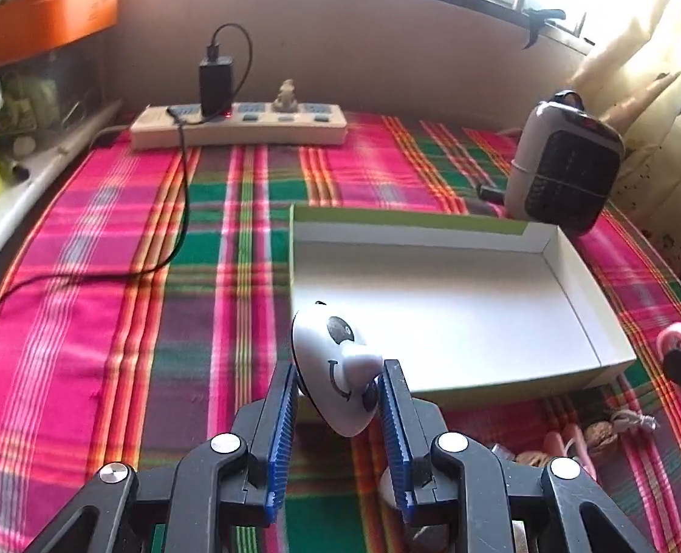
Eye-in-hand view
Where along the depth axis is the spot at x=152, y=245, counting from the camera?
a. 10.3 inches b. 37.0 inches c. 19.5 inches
a.
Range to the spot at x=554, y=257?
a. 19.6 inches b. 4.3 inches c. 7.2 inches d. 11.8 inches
d.
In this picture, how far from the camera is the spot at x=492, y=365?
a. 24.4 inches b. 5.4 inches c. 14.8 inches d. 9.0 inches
d.
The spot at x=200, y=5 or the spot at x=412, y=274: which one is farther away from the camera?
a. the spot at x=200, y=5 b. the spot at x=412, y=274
a.
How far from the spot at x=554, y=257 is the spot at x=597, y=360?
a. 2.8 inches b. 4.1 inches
b.
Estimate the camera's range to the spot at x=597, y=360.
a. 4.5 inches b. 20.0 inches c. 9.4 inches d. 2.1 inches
c.
